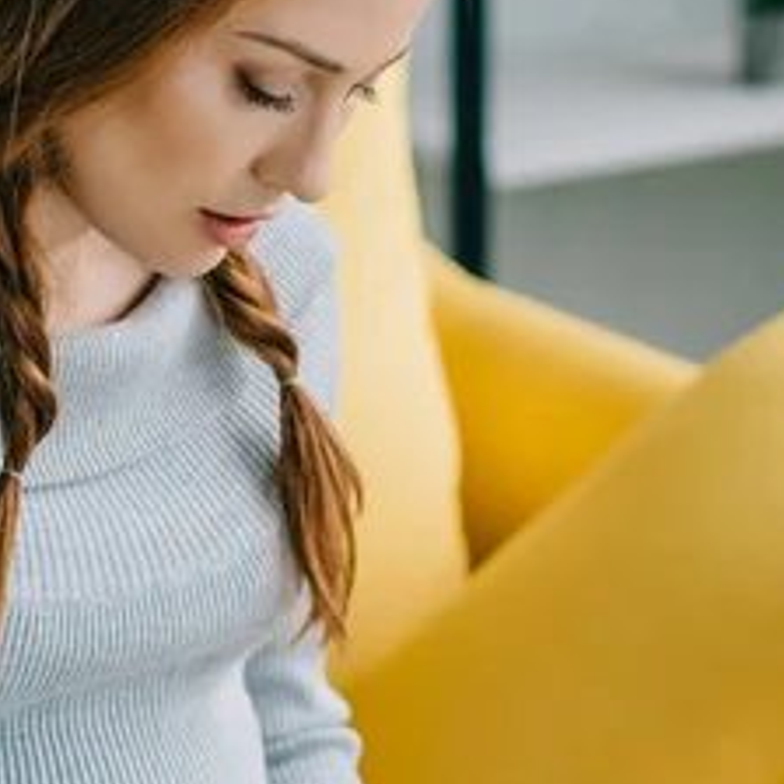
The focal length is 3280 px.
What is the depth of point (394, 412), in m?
2.076
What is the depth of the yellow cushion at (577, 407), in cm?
218.8
